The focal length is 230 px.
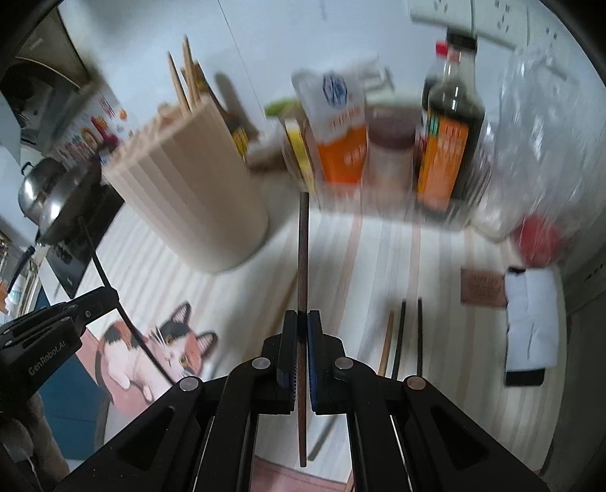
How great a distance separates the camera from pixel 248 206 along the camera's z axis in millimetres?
292

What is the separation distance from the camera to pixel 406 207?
0.290 m

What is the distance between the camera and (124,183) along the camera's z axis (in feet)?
0.556

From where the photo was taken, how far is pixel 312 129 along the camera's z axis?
0.803 ft

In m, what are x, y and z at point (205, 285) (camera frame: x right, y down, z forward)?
(-0.147, 0.040, 0.329)

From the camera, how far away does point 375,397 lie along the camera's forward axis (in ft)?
0.200

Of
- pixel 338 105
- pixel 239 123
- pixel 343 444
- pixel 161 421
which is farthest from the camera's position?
pixel 239 123

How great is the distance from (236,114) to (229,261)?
0.272m

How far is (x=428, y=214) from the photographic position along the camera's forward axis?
0.285 meters

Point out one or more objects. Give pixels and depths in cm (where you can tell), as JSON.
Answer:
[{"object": "black chopstick", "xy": [99, 261]}, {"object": "holder", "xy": [189, 197], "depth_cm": 21.7}, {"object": "mat", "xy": [379, 265], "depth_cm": 29.7}, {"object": "brown chopstick", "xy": [302, 246]}, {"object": "bottles", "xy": [447, 144], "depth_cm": 19.5}]

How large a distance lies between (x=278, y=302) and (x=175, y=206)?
17.3cm

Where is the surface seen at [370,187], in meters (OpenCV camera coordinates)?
(0.087, -0.092, 0.281)

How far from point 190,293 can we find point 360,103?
0.365 meters

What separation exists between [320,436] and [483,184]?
36.2 cm

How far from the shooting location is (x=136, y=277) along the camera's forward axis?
0.314 metres

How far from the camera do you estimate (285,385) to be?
0.233ft

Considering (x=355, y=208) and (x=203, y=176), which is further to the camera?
(x=355, y=208)

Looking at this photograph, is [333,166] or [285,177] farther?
[285,177]
